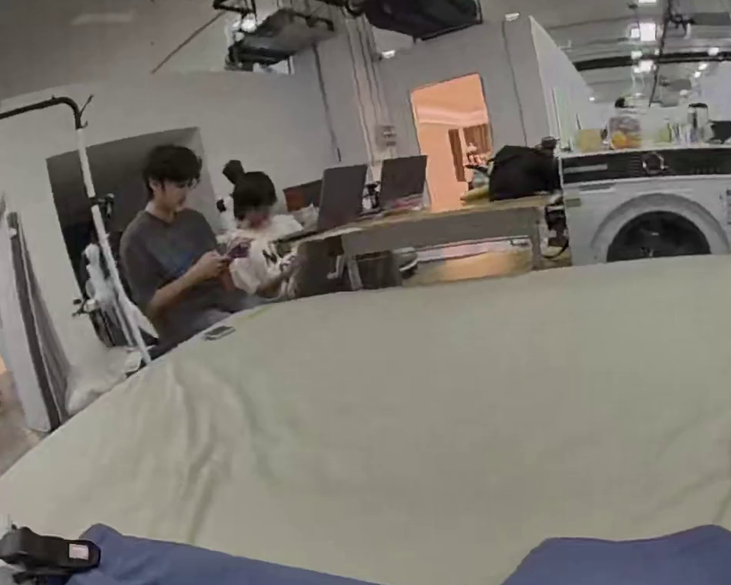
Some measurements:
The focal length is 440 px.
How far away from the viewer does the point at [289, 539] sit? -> 0.337 m
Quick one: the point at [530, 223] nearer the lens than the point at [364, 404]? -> nope
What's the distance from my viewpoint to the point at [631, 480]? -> 0.268 m
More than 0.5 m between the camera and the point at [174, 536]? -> nope
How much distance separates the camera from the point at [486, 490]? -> 0.318 m
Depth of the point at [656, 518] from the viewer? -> 0.223 m
